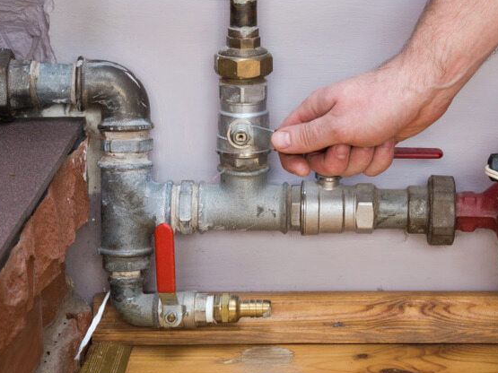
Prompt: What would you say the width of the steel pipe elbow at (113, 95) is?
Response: 5.9 centimeters.

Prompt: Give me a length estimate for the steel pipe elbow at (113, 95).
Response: 9.3 centimeters.

